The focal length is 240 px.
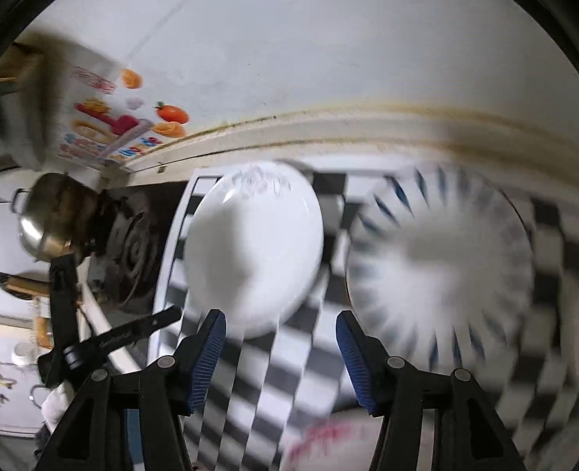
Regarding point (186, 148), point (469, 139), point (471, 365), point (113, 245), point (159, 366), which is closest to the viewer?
point (159, 366)

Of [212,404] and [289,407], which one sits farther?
[212,404]

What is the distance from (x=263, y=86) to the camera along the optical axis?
225 mm

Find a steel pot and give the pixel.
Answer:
[48,218]

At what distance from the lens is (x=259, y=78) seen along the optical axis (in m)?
0.212

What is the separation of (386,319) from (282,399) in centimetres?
14.1

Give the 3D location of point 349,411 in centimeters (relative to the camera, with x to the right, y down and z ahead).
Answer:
(5.7, 15.9, 16.8)

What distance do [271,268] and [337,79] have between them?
0.213 metres

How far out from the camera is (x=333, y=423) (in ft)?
0.550

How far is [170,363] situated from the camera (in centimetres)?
6.6

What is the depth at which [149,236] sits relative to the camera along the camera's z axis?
37.2cm

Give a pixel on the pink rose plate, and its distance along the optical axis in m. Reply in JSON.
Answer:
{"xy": [328, 452], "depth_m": 0.156}

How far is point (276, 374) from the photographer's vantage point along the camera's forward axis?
224 mm

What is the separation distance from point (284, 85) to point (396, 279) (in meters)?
0.226

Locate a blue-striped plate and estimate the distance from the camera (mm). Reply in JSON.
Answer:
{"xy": [441, 285], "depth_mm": 175}

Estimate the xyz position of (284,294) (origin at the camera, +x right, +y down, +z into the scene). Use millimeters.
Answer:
(-5, 62, 244)

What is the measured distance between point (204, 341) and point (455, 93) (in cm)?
26.4

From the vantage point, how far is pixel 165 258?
0.358m

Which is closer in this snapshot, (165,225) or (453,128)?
(453,128)

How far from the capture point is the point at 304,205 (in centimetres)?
26.0
